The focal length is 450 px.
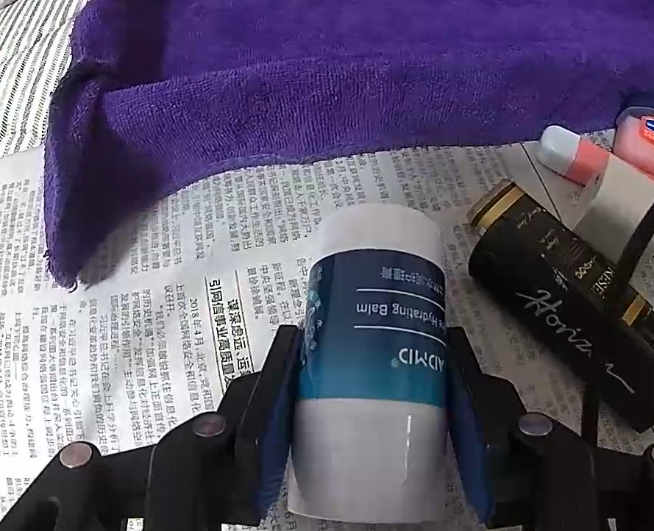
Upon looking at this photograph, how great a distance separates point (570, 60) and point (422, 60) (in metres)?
0.06

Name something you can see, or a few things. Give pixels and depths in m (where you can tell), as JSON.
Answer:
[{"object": "purple towel", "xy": [378, 45]}, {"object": "newspaper", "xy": [84, 340], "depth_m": 0.131}]

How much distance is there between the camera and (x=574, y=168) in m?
0.14

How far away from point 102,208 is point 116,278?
0.077 ft

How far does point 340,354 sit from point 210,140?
88 mm

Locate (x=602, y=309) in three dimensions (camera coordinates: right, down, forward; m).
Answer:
(0.078, 0.014, 0.111)

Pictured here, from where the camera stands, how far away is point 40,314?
0.13m

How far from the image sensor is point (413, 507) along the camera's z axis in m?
0.08

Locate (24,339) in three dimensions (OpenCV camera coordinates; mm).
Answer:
(-105, 28, 130)

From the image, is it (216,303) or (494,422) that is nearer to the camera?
(494,422)

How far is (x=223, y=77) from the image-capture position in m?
0.12

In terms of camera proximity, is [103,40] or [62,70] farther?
[62,70]

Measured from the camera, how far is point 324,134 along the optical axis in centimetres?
14.5

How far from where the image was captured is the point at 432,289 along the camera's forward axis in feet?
0.33

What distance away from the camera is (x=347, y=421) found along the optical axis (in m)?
0.09

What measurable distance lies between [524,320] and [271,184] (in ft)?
0.31

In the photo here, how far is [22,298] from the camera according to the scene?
136mm

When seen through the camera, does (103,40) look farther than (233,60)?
No
